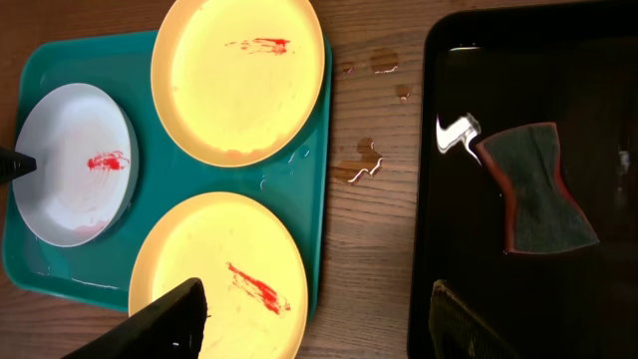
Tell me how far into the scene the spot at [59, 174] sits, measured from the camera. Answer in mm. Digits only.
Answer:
392
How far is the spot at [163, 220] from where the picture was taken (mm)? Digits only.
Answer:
318
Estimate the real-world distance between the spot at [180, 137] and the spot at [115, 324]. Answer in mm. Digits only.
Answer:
227
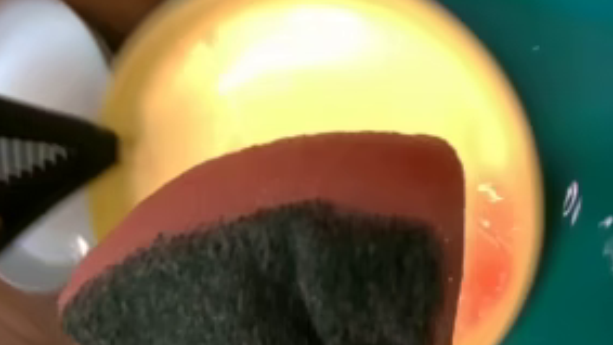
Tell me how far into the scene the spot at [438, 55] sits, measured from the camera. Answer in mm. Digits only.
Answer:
277
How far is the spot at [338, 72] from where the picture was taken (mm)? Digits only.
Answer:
292
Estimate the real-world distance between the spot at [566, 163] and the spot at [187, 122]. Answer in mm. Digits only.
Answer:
160
